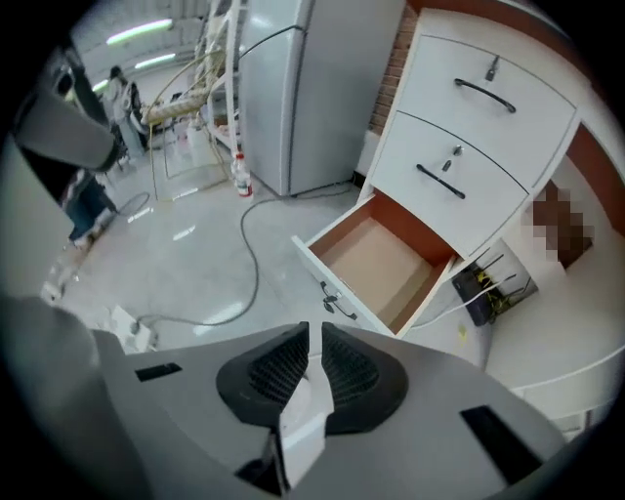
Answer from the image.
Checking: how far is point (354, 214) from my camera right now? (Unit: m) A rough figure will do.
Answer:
Point (354, 214) sits about 0.40 m away.
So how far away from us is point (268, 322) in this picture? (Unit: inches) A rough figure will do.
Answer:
It's roughly 15 in from the lens.
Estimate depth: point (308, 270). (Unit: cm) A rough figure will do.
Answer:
I'd say 50 cm.
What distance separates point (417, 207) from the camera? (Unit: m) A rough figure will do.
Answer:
Roughly 0.29 m from the viewpoint.
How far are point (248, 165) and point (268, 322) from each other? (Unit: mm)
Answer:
It's about 904 mm.
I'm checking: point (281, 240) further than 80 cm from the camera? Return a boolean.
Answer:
false
